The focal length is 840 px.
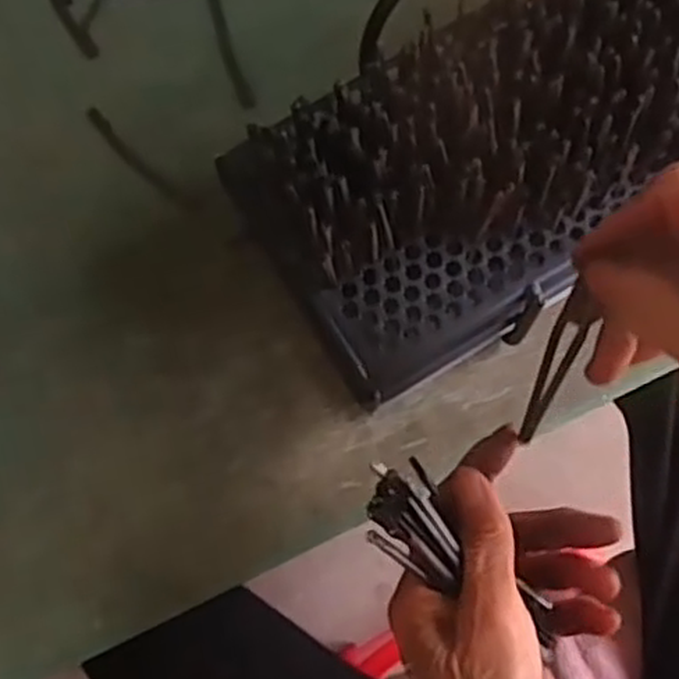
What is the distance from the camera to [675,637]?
52.4 centimetres

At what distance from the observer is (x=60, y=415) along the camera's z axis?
1.597 feet

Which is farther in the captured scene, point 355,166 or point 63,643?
point 63,643

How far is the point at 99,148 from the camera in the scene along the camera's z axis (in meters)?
0.526

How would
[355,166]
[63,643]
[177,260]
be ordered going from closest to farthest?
1. [355,166]
2. [63,643]
3. [177,260]

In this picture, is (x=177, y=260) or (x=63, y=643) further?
(x=177, y=260)

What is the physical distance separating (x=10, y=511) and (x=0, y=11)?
1.049ft

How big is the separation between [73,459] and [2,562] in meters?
0.064

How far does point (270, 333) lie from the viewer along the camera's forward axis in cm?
48.2

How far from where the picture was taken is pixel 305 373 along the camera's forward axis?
18.74 inches

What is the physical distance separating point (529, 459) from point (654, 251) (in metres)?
0.845

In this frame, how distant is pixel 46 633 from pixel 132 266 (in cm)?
20.8

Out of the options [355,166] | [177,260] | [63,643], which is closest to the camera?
[355,166]

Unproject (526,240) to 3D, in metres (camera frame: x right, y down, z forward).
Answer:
(0.091, -0.048, 0.405)

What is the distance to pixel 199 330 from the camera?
0.491 m

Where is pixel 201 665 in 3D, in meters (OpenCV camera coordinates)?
(-0.085, 0.202, 0.531)

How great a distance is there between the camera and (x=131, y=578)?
18.37 inches

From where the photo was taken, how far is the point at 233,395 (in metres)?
0.472

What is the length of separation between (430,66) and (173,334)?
0.211 metres

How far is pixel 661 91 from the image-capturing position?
1.258 feet

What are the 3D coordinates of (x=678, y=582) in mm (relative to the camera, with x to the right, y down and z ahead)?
(219, 157, 539)

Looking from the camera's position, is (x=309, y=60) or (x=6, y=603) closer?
(x=6, y=603)

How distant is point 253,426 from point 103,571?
113 millimetres
